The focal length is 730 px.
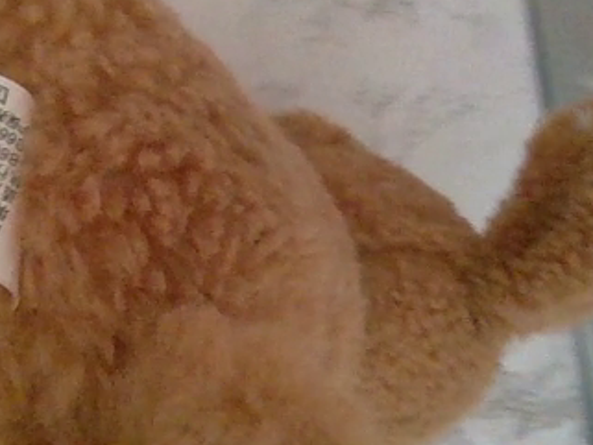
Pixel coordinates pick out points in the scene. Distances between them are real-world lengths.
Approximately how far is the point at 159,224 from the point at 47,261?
16mm

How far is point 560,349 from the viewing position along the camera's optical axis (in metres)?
0.38

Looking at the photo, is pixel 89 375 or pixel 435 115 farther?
pixel 435 115

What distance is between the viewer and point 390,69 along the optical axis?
1.075 feet

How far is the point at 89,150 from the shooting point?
9.9cm

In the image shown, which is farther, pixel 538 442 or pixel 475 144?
pixel 538 442

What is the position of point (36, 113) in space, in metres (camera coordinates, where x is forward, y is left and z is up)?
(0.100, 0.037, 0.016)

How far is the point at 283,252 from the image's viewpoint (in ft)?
0.34

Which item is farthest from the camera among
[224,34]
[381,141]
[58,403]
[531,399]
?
[531,399]

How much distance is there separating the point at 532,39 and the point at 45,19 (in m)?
0.29

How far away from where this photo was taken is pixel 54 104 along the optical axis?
10.1cm

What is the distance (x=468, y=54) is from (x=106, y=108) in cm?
26.7

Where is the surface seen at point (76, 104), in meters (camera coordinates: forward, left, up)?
(0.101, 0.032, 0.017)

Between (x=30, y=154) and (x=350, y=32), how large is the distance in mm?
240

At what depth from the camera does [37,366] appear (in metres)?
0.09

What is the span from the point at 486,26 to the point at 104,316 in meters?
0.29

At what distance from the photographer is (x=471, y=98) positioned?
1.129 ft

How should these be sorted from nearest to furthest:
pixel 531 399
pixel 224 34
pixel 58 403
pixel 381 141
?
pixel 58 403 → pixel 224 34 → pixel 381 141 → pixel 531 399

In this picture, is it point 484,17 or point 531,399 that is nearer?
point 484,17

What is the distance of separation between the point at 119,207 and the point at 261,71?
218 millimetres

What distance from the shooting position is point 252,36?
0.994 ft

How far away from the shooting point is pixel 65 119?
0.329ft

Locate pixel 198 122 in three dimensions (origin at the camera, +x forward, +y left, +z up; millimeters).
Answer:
(105, 14, 15)
